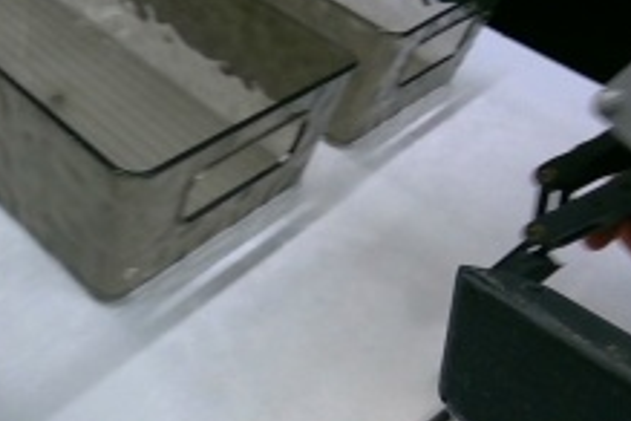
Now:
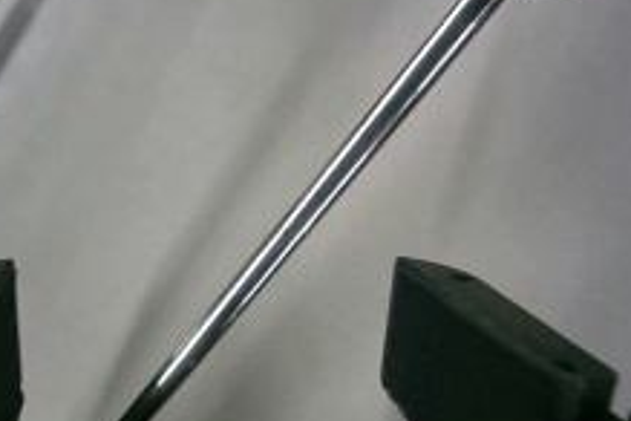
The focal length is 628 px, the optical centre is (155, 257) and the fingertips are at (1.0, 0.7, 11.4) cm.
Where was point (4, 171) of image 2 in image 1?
[248, 312]
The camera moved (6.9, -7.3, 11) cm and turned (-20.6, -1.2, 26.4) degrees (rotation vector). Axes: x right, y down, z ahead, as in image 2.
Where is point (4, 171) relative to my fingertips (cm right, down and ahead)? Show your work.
Match in image 1: (248, 312)
Lens distortion: small
Without the rotation = (248, 312) rotated by (20.6, 1.2, -26.4) degrees = (228, 36)
Disparity in x = 228 - 4 = 224 px
Pixels from centre = 228 - 155 = 73 px
Depth = (focal length * move right - pixels from centre * move ahead) / disparity = (628 * 6.9 - 73 * 11) / 224 = (4333.2 - 803) / 224 = 3530.2 / 224 = 15.8 cm
Right of the camera = (x - centre x) * depth / focal length = (4 - 155) * 15.8 / 628 = -3.8 cm
Down from the camera = (y - centre y) * depth / focal length = (171 - 257) * 15.8 / 628 = -2.2 cm
Offset = (right, down, depth) - fingertips = (-3.8, -2.2, 15.8) - (1.0, 0.7, 11.4) = (-4.8, -2.9, 4.4) cm
Is that point where the fingertips would close? no
